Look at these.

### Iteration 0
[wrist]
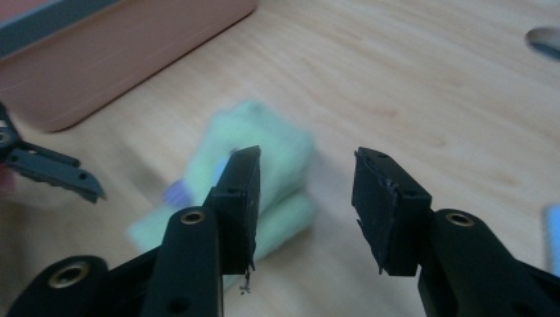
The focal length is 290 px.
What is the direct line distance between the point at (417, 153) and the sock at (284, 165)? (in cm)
approximately 11.9 cm

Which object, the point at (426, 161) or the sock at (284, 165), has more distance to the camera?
the point at (426, 161)

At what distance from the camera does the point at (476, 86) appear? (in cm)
approximately 23.9 cm

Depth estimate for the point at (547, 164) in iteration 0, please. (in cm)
approximately 19.9 cm


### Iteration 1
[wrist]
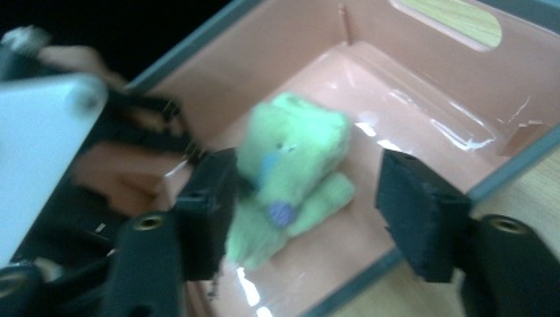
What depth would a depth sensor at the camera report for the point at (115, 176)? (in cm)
approximately 23.6 cm

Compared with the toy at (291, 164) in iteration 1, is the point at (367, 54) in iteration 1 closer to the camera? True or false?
false

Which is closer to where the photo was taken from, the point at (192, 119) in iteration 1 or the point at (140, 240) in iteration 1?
the point at (140, 240) in iteration 1

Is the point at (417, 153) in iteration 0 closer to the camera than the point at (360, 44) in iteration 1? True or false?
true

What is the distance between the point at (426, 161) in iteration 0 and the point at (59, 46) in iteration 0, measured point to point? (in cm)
approximately 26.5 cm

